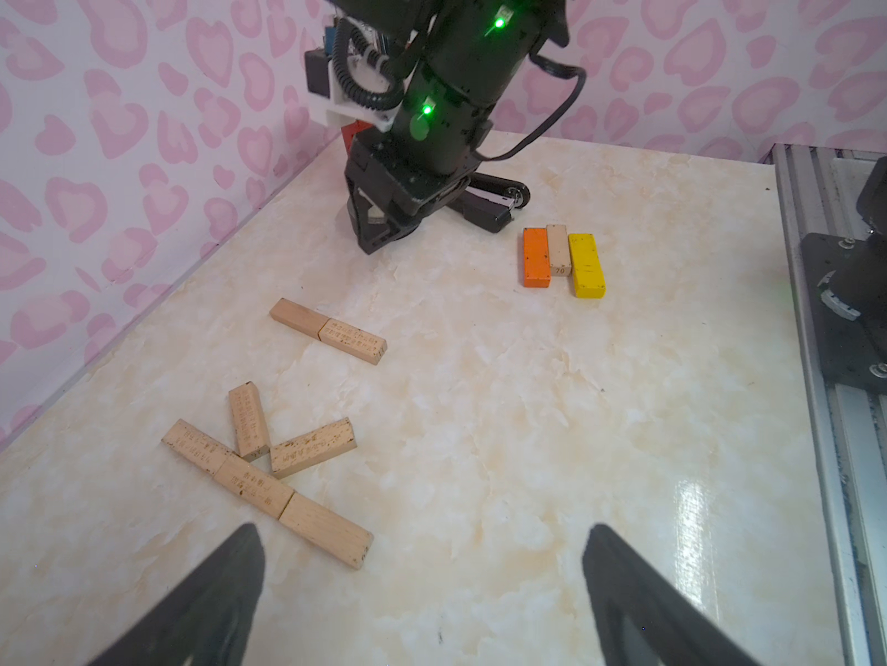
Input: fingertips to the orange block near (535, 237), forward component along the gripper's pointing direction only (cm)? Answer in a sentence.
Output: That'd be 40.2 cm.
Input: how far in front of the tool tip is the pale wood block near (329, 440), along the approach
In cm, please. Tell me briefly.
Output: Looks like 20.0 cm.
Input: Need to know: does aligning with the pale wood block near (329, 440) require a leftward move of the jaws? (Y/N)
Output: Y
Input: how far left or right do the fingers have to go to be in line with the yellow block near (587, 273)
In cm, please. Tell me briefly.
Output: Estimate: 18.7 cm to the right.
